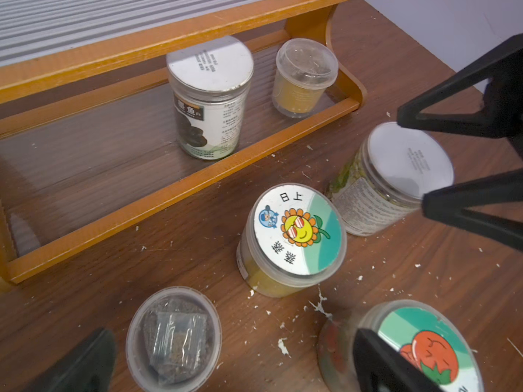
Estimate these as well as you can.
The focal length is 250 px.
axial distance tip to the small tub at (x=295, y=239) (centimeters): 10.2
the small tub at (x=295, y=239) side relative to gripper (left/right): right
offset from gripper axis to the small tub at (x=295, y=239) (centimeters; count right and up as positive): 5.3, -3.6
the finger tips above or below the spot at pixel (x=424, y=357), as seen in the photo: above
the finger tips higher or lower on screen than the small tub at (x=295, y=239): lower
